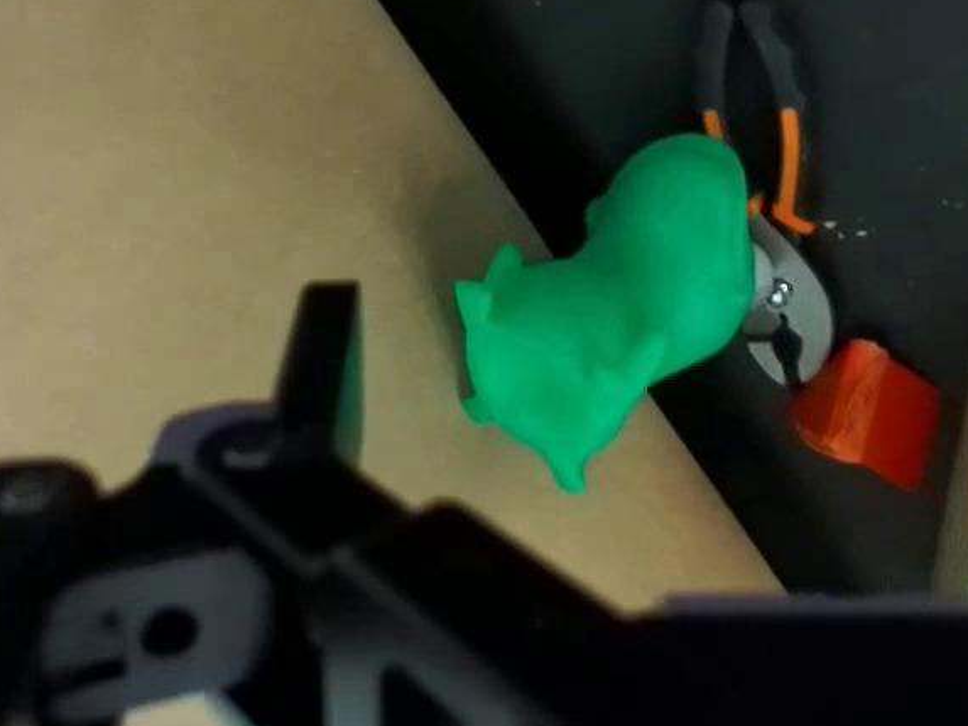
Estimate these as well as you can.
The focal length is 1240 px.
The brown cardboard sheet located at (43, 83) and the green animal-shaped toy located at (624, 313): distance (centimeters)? 20.6 cm
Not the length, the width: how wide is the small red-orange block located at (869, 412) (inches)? 2.2 in
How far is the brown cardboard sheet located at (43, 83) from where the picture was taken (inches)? 15.3 in
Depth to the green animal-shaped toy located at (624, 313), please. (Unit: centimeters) 42.6 cm
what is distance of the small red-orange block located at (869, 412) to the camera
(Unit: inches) 19.0 in
